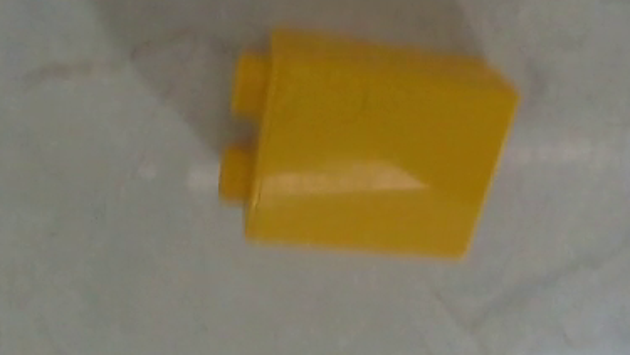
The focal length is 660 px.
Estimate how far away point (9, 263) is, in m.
0.119
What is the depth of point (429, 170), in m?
0.105
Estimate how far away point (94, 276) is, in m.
0.123
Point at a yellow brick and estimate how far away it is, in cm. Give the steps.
Pixel: (362, 142)
Opposite edges: (257, 133), (495, 166)
Apparent span = sqrt((495 - 257)^2 + (166 - 133)^2) = 240 px
Physical span ≈ 3.8 cm
Depth = focal length * physical span / apparent span = 660 * 3.8 / 240 = 10.4 cm
